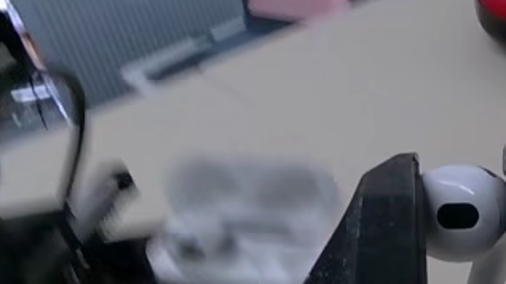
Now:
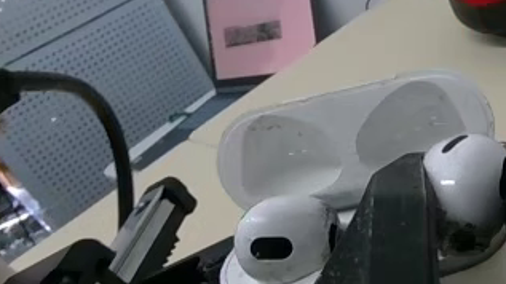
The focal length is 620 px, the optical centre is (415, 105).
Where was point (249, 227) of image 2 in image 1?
moved
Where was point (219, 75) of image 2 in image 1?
[251, 5]
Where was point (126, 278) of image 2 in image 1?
moved
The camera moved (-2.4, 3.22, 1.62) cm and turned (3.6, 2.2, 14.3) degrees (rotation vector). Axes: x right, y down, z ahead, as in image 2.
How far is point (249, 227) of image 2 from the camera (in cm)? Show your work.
In image 1: it moved, so can't triangulate
Depth by eye ≈ 11.7 cm
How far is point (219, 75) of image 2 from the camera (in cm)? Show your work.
In image 1: (251, 5)
Lens distortion: small
With the camera's turn undone = (251, 5) rotated by (-3.6, -2.2, -14.3) degrees = (212, 90)
Parallax in y = 90 − 75 = 15 px
Pixels from centre = 90 − 105 = -15 px
Depth = (focal length × move down − pixels from centre × move ahead) / parallax = (620 × 3.22 − (-15) × 1.62) / 15 = (1996.4 − (-24.3)) / 15 = 2020.7 / 15 = 134.7 cm
